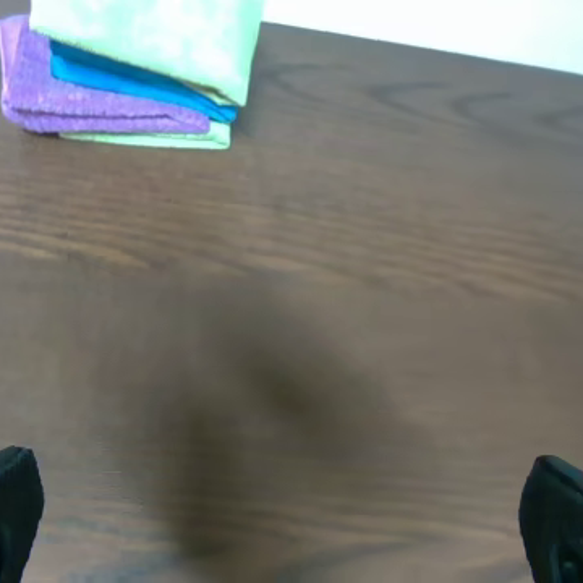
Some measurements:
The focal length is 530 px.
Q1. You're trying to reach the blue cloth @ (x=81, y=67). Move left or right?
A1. From what I can see, left.

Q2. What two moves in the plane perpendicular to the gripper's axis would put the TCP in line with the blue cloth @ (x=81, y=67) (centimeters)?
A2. In the gripper frame, pointing the fingers straight at the blue cloth @ (x=81, y=67) calls for a shift of 14.2 centimeters left and 5.2 centimeters up.

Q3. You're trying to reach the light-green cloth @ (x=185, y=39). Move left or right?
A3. From what I can see, left.

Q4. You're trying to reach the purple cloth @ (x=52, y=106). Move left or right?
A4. From what I can see, left.

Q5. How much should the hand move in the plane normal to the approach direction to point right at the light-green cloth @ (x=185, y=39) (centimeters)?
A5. It's 6.5 centimeters left and 7.0 centimeters up in the gripper's frame.

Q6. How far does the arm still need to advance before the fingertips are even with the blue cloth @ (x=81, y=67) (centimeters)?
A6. 34.2 centimeters ahead.

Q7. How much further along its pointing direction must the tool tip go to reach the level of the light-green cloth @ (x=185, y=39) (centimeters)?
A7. About 34.1 centimeters along the axis.

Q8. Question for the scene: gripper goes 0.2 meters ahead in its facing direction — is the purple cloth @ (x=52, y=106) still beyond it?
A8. Yes.

